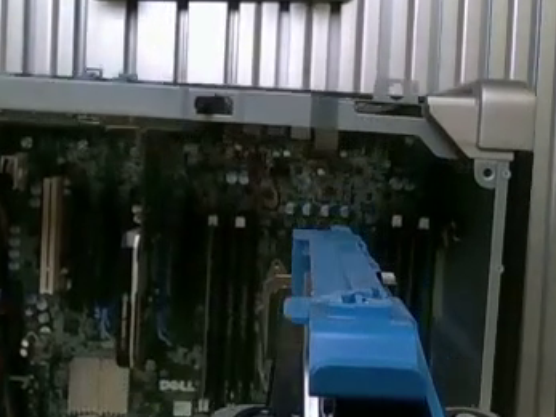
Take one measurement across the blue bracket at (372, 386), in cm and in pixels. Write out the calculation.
Actual span: about 2.2 cm
Endpoints: (310, 395), (430, 378)
Span in pixels = sqrt((430 - 310)^2 + (395 - 378)^2) = 121 px
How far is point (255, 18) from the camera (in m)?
0.496
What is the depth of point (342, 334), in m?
0.123
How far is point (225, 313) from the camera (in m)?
0.481
